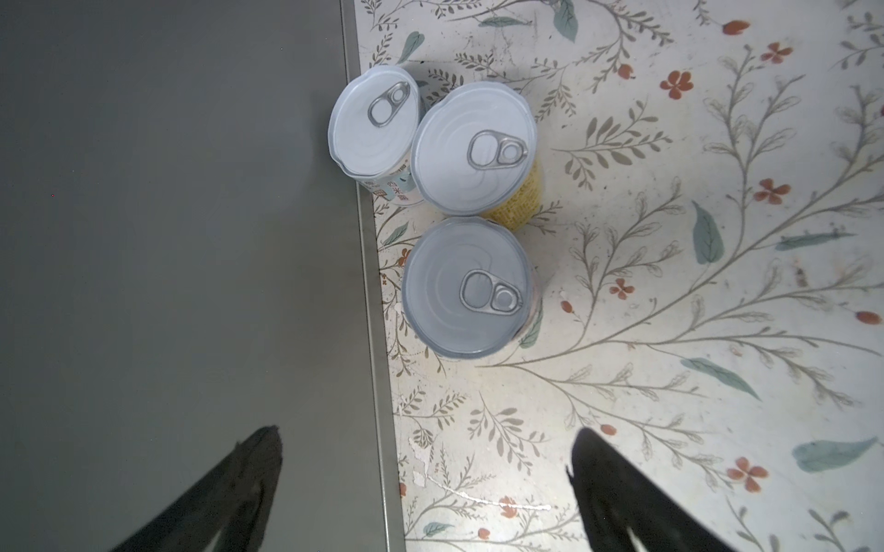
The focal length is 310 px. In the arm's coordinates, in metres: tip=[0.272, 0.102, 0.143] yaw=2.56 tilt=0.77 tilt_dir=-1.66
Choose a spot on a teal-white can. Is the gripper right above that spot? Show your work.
Teal-white can: pixel (379, 106)
Where the gripper would land: (504, 382)
Error right in the image ~ -0.061 m
Error up in the image ~ 0.175 m
Image right, in the arm's axes = (cos(yaw), sin(yaw)) = (cos(2.56), sin(2.56)) = (-0.836, 0.549)
Image up, in the arm's axes = (-sin(yaw), cos(yaw)) = (-0.549, -0.836)
Move = error right * image right + error up * image up = -0.061 * (-0.836, 0.549) + 0.175 * (-0.549, -0.836) = (-0.045, -0.180) m
Target = tip + move = (0.272, 0.102) + (-0.045, -0.180) = (0.227, -0.078) m
Distance to move = sqrt((-0.045)**2 + (-0.180)**2) = 0.186 m
Lined up (within 0.02 m)? 0.186 >= 0.02, so no
